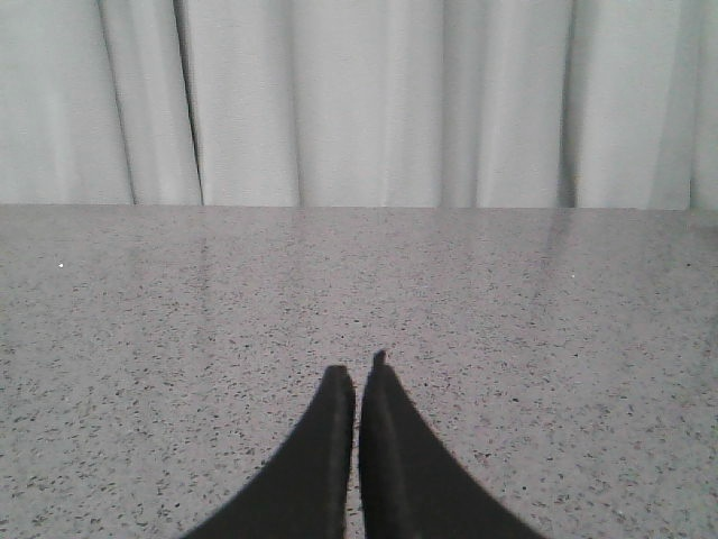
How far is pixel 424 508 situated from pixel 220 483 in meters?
0.187

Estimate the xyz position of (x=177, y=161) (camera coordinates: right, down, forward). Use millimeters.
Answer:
(-194, -92, 592)

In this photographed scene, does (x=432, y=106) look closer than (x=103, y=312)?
No

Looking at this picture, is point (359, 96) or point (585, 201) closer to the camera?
point (359, 96)

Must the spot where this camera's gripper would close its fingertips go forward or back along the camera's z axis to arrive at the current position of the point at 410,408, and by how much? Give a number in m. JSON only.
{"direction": "back", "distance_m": 0.023}

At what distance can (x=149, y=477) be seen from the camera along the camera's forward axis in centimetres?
23.2

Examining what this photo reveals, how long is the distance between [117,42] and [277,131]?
0.586 ft

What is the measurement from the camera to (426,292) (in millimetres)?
408

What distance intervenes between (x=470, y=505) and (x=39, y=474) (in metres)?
0.230

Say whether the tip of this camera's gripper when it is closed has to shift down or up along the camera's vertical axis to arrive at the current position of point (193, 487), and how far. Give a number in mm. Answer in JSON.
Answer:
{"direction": "down", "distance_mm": 65}

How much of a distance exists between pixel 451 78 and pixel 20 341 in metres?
0.468

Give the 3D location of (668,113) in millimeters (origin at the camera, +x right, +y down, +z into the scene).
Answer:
(328, -142, 595)

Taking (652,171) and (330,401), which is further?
(652,171)

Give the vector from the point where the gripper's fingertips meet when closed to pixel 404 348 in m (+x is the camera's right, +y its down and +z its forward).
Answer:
(0.027, 0.028, 0.216)

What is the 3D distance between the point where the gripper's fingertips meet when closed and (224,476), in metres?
0.144

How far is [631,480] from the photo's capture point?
23.5cm

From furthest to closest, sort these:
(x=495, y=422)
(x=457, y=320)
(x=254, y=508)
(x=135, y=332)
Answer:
(x=457, y=320) → (x=135, y=332) → (x=495, y=422) → (x=254, y=508)

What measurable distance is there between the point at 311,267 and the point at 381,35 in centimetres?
27.4

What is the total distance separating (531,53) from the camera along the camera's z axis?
0.574 meters

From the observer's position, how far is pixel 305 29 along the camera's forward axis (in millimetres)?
586

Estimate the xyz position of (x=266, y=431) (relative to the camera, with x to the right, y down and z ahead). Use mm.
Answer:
(-44, 86, 260)

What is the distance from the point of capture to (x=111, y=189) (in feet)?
1.977

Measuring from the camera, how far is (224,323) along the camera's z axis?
35.7 cm

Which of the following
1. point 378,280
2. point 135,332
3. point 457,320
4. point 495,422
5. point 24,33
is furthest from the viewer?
point 24,33

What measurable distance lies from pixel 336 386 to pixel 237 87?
0.517 metres

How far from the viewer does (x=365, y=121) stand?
23.83 inches

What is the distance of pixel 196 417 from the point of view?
270mm
